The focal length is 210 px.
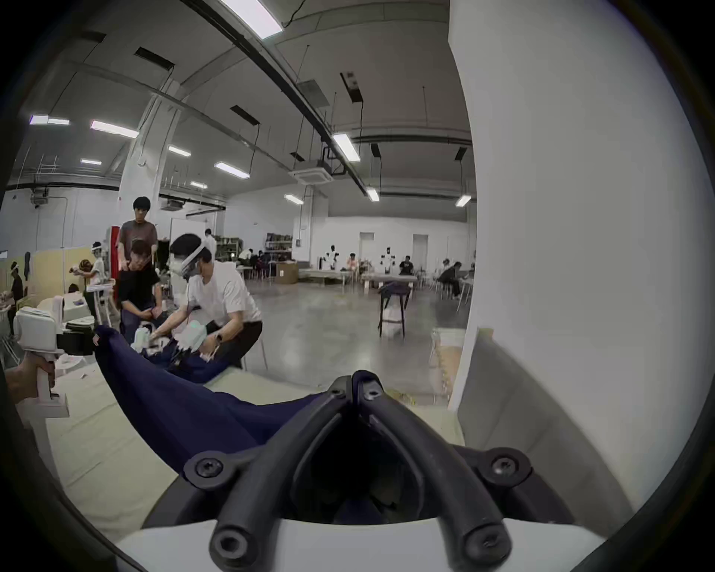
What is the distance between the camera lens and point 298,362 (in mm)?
2094

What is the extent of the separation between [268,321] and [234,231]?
9.14 m

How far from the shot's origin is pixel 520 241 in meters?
0.59

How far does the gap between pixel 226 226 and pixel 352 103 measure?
365.13 inches

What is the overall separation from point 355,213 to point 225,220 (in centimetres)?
738.7

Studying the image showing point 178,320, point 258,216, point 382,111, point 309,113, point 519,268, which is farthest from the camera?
point 258,216

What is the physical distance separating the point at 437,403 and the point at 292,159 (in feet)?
31.59

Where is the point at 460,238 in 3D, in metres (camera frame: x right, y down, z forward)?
(4.380, -2.055, 8.180)

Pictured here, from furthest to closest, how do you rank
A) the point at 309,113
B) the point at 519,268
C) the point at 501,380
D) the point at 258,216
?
the point at 258,216 → the point at 309,113 → the point at 519,268 → the point at 501,380

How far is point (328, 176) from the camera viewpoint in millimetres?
5315

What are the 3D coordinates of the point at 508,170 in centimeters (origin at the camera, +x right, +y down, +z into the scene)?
(61.0, -47.1, 63.2)

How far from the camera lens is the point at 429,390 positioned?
64.93 inches

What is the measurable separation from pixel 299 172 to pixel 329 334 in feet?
14.52

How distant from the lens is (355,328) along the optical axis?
3334mm

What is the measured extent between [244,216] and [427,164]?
9274mm

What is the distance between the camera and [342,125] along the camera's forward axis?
5287 millimetres

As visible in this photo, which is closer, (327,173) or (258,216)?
(327,173)

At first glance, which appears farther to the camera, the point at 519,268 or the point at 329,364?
the point at 329,364

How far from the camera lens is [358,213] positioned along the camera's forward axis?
28.779 ft

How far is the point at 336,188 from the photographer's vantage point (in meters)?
8.81

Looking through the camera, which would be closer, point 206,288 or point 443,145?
point 206,288

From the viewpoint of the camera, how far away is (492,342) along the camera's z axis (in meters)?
0.58

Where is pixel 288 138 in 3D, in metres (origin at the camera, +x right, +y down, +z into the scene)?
(-2.458, -5.236, 6.049)
